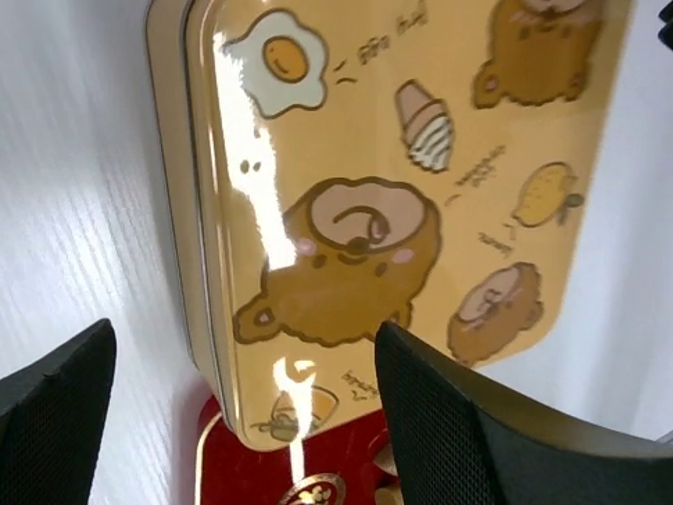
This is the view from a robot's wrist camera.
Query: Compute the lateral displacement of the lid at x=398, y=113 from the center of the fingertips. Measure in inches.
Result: right by 2.1
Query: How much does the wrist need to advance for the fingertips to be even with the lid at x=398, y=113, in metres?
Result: 0.083
